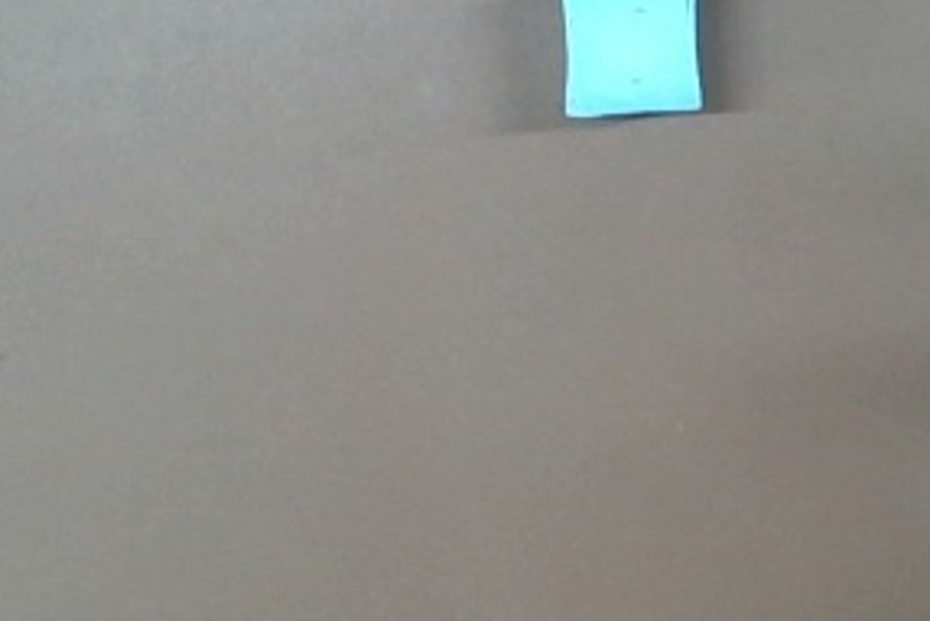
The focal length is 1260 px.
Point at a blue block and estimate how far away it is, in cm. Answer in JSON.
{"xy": [632, 53], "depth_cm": 57.5}
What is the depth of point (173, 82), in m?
0.615
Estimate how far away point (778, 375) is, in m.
0.629
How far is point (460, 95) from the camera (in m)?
0.608
